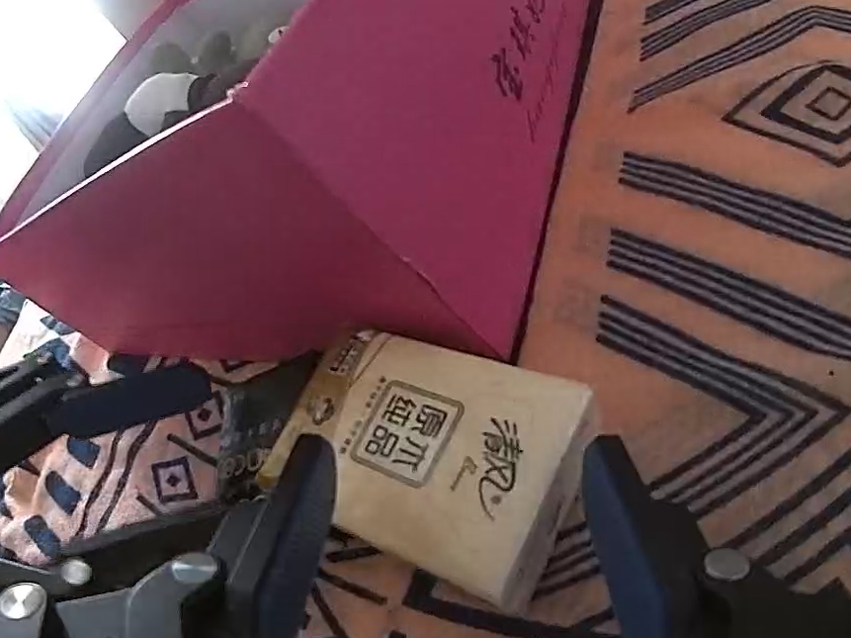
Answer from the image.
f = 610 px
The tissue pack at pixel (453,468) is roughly 4.9 cm across.
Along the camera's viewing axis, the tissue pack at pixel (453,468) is 12.8 cm out.
